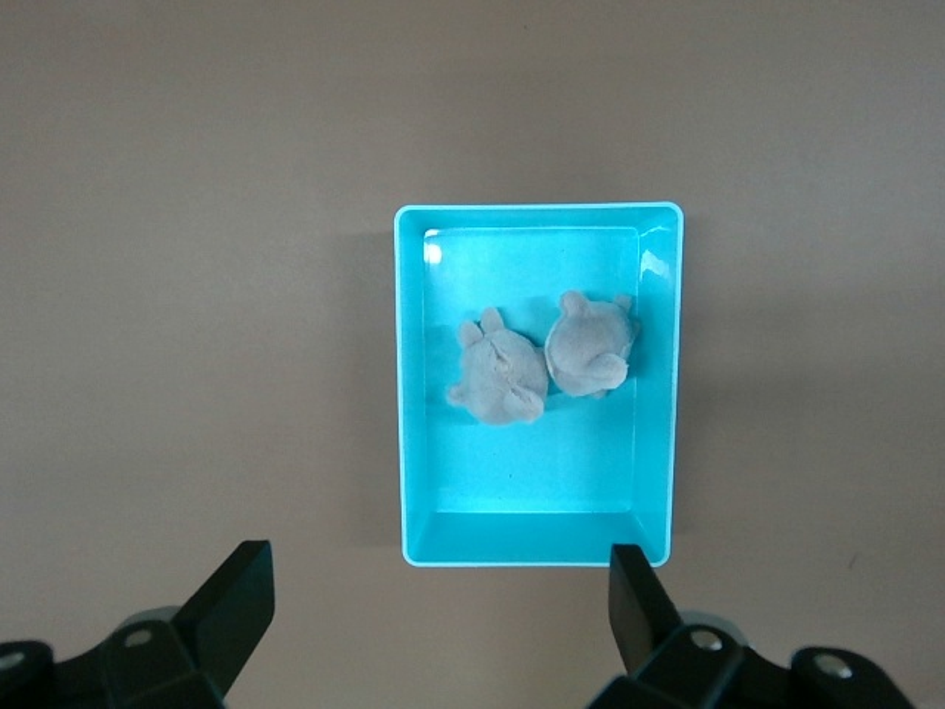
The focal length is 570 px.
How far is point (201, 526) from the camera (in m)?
0.628
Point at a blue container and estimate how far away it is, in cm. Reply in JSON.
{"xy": [550, 491], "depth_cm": 61.5}
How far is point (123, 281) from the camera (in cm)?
59.5
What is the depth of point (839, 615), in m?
0.623
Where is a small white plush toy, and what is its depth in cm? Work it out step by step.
Pixel: (504, 387)
Edges: (492, 422), (508, 329)
Apparent span = sqrt((508 - 492)^2 + (422 - 329)^2) = 94 px
Physical span: about 9.1 cm
Depth = focal length * physical span / apparent span = 570 * 9.1 / 94 = 55.2 cm
